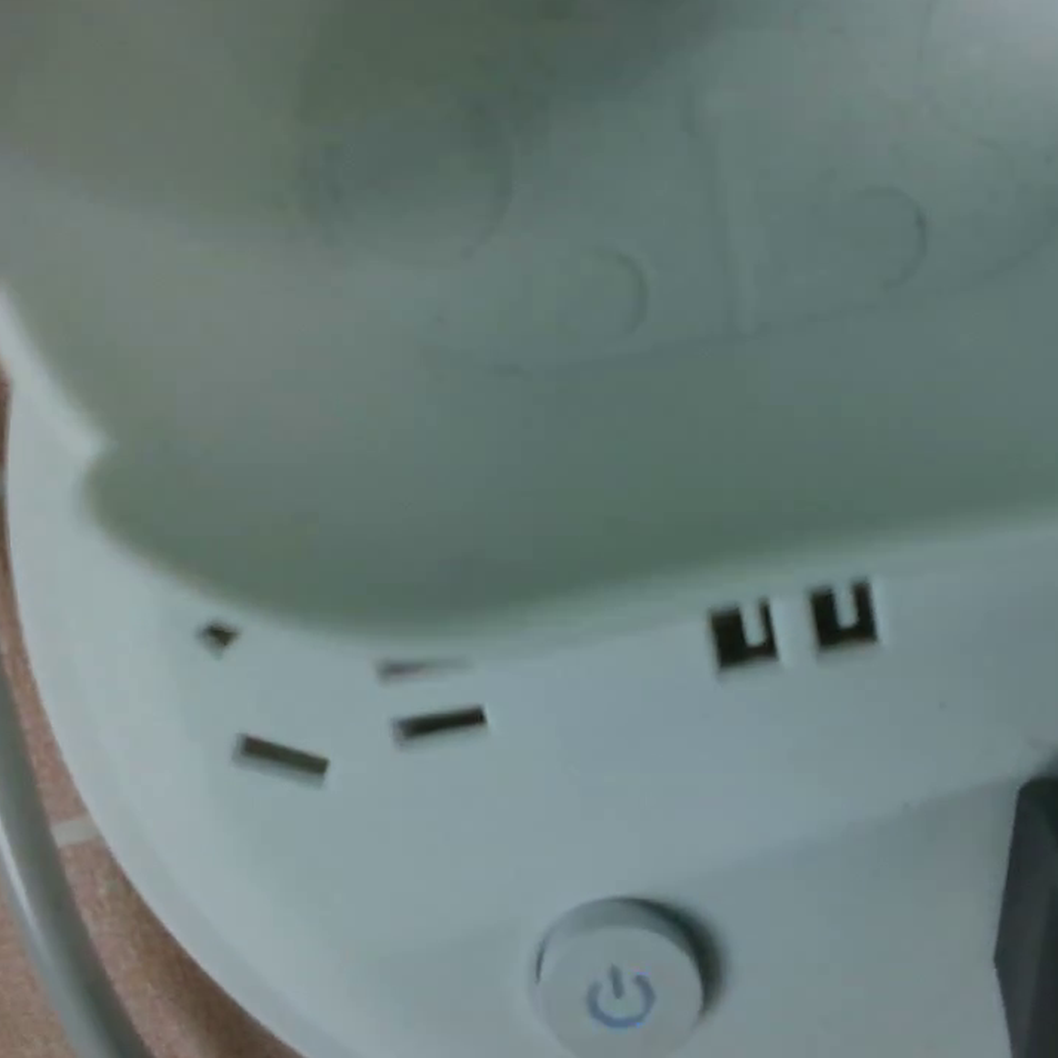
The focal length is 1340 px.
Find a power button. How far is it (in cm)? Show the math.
Pixel: (621, 999)
Opposite edges: (533, 979), (701, 979)
Span in the image = 701 − 533 = 168 px
Real span ≈ 1.5 cm
Distance = focal length × real span ÷ span in the image = 1340 × 1.5 ÷ 168 = 12.0 cm
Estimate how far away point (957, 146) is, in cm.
10.9
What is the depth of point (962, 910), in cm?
12.5
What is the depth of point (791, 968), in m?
0.126
